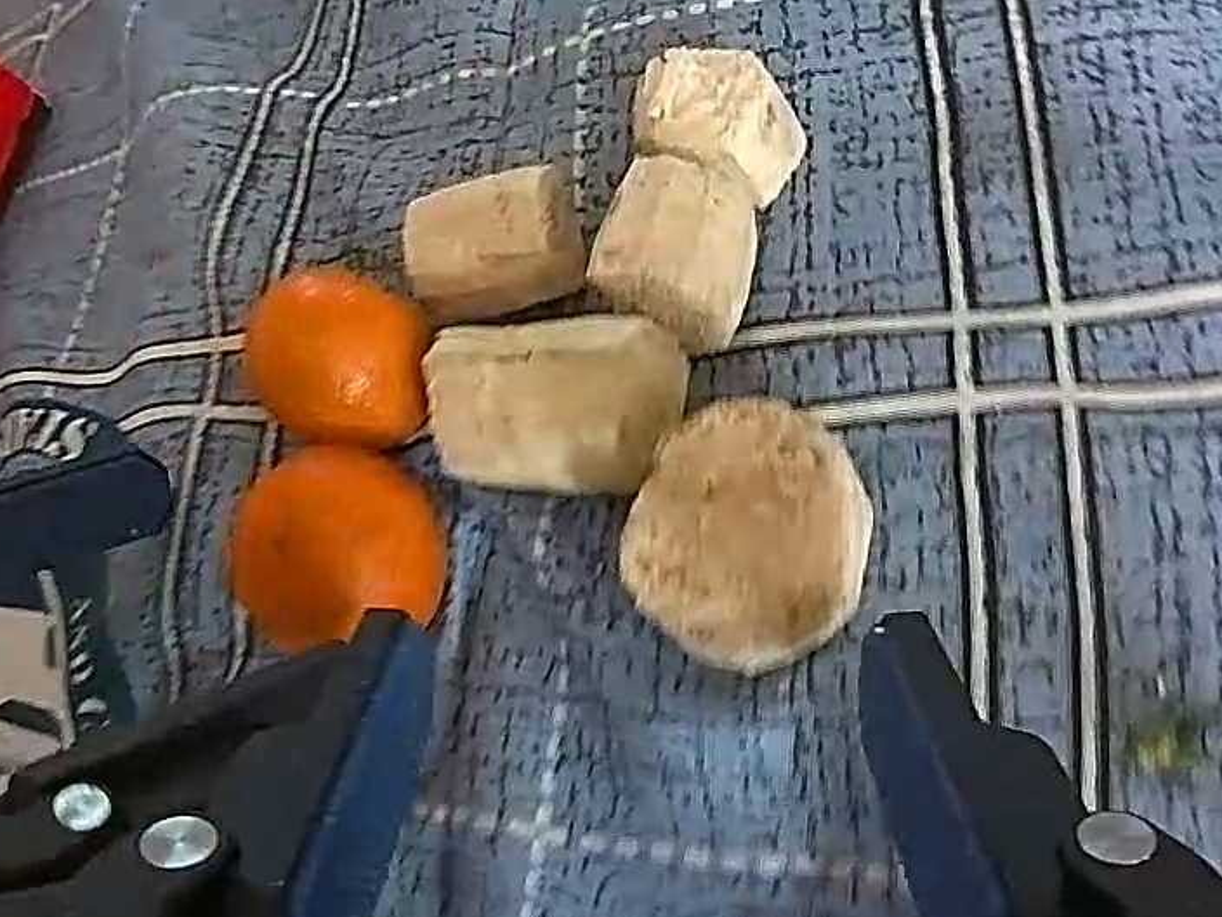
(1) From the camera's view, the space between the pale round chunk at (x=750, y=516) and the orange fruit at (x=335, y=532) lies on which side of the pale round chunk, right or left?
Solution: Left.
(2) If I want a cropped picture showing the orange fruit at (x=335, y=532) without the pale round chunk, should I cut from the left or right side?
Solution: Right.
